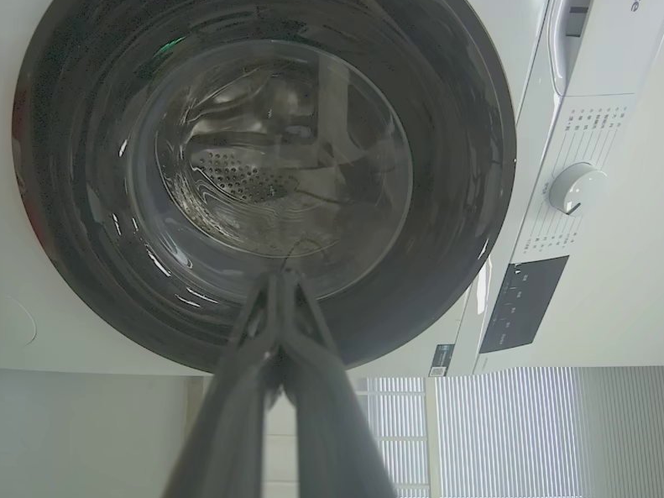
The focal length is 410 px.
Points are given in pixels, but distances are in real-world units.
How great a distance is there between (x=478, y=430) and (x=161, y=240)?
6.028 ft

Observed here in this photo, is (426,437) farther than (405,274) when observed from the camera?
Yes

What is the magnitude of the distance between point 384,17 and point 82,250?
37.6 centimetres

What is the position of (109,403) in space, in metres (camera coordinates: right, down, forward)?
(-0.584, 0.406, 1.020)

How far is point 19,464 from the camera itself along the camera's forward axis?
0.683 meters

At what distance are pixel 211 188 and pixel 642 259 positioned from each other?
0.564m

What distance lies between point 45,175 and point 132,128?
9.7cm

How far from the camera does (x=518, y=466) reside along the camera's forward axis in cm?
182.5

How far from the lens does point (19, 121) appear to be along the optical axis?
14.03 inches

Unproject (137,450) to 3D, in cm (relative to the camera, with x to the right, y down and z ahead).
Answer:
(-57.8, 59.9, 115.6)

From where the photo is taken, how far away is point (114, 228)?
42.6cm

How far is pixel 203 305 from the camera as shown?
49.9 centimetres

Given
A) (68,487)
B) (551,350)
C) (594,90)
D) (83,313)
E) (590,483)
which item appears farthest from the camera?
(590,483)

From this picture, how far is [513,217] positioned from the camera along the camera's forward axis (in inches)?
19.14

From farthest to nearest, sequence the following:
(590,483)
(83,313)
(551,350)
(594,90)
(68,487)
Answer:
(590,483)
(68,487)
(551,350)
(83,313)
(594,90)

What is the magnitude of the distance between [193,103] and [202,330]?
268 millimetres

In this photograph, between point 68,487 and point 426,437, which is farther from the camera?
point 426,437

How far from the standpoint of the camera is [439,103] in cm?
38.4

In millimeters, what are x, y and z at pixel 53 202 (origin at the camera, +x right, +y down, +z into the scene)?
(-285, -47, 395)

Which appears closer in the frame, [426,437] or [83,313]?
[83,313]

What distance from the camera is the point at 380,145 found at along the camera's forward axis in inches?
17.47

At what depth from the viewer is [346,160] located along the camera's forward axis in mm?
461

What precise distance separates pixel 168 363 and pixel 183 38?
43.5cm
